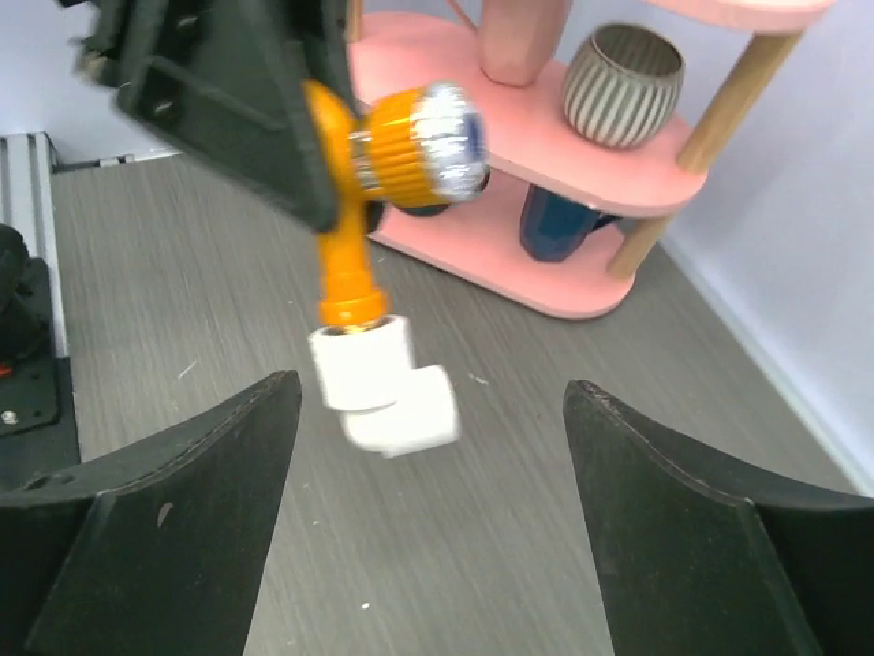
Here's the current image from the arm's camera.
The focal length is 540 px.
[request] from the fingertips, is the white elbow pipe fitting under 7 centimeters away
Reply YES or NO.
[reply] YES
[request] What's the straight-line gap from fingertip to the ribbed cup, in centimeters?
[reply] 38.8 centimeters
